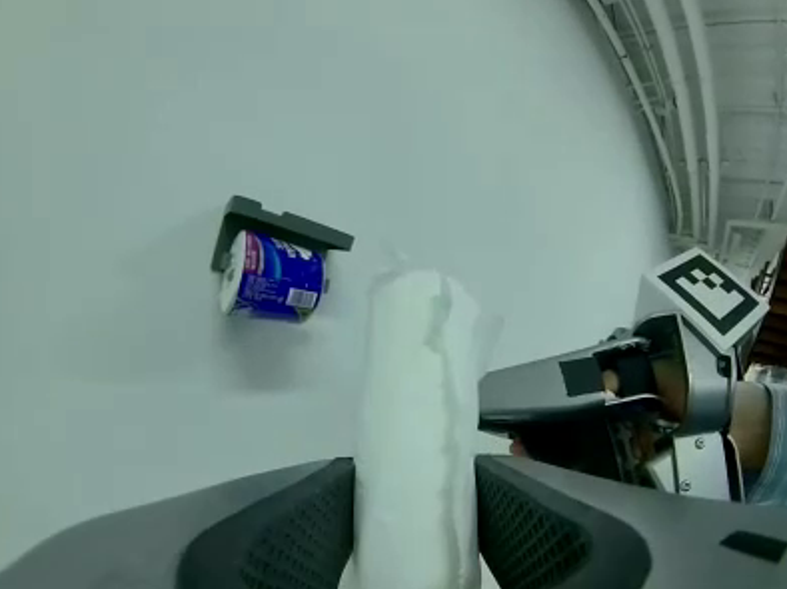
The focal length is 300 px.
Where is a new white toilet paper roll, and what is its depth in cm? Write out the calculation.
Pixel: (430, 336)
Edges: (357, 435), (473, 443)
Size in the image = √((473 - 357)² + (443 - 435)²) = 116 px
Physical size ≈ 3.8 cm
Distance = focal length · physical size / size in the image = 300 · 3.8 / 116 = 9.8 cm
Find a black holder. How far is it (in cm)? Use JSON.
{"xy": [244, 212], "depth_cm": 32.2}
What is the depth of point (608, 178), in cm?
119.6
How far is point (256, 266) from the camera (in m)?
0.307
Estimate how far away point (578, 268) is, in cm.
109.5
